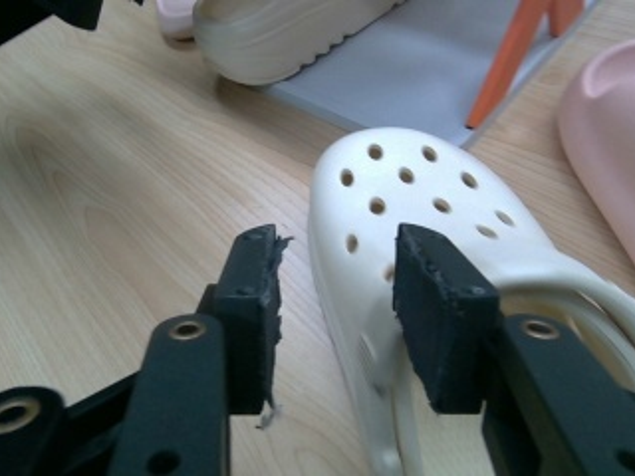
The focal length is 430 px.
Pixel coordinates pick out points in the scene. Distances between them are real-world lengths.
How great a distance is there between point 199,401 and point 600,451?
47 mm

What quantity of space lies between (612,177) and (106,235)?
0.983 ft

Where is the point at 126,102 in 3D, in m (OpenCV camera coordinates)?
(-0.168, -0.119, 0.371)

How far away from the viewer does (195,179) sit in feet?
0.993

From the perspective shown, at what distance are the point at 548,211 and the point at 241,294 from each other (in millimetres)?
219

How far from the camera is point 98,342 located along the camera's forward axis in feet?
0.798

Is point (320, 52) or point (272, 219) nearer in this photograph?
point (272, 219)

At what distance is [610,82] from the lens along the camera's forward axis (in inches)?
9.51

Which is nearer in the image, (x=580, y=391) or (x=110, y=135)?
(x=580, y=391)

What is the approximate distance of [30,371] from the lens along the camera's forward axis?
0.240 metres

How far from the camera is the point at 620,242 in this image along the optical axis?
22.5cm

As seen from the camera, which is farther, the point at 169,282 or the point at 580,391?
the point at 169,282

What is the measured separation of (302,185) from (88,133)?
0.205m

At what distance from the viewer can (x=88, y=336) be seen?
0.247 metres

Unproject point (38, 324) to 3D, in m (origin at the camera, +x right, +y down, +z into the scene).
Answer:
(-0.171, 0.053, 0.257)

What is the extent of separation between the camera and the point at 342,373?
210mm

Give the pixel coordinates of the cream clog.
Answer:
[437, 227]

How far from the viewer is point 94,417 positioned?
64mm
